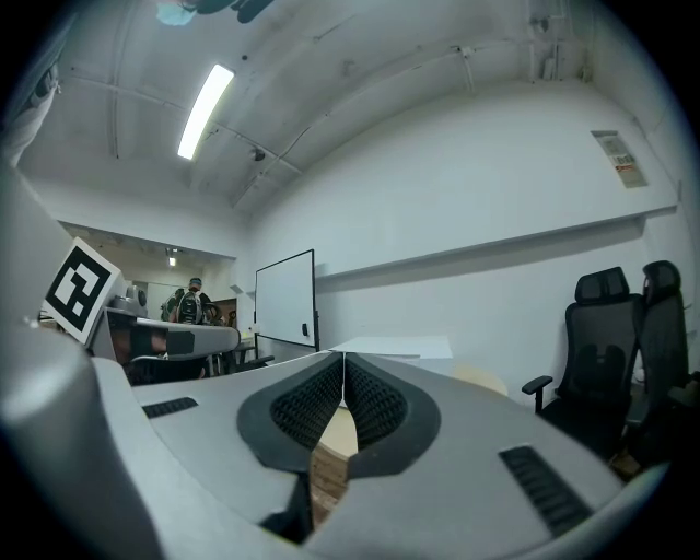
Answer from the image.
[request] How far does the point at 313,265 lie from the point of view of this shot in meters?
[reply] 1.48 m
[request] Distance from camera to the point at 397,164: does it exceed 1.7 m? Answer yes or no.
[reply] no
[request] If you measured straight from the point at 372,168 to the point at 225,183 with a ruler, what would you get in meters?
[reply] 2.64 m
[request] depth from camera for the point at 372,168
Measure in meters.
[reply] 1.39 m
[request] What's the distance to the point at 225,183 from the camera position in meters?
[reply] 2.29 m
